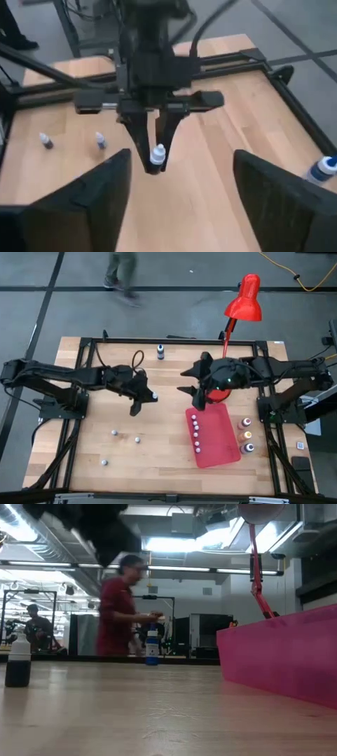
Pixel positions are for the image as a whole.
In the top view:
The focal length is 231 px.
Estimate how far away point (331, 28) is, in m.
2.435
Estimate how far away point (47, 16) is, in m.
2.619
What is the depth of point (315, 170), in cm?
40.9
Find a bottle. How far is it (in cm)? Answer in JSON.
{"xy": [157, 155], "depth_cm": 25.6}
